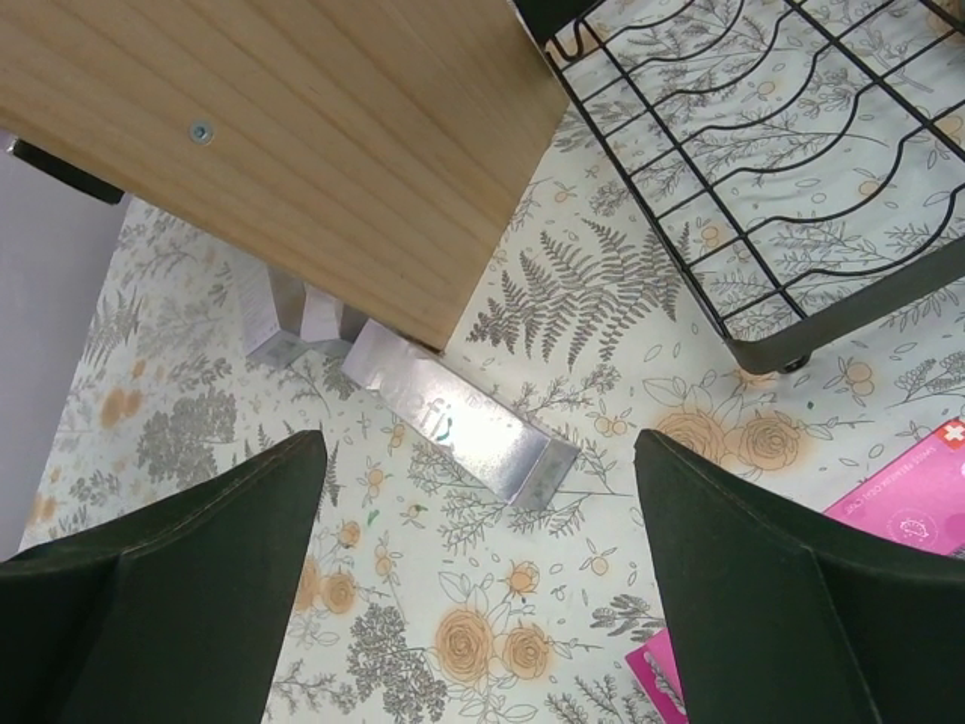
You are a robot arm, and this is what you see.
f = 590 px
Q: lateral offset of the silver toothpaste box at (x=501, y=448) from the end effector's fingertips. 11 mm right
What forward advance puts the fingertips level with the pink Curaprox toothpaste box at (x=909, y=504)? 25 mm
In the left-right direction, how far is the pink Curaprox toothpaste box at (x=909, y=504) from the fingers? 167 mm right
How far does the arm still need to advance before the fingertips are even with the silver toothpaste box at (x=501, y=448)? 95 mm
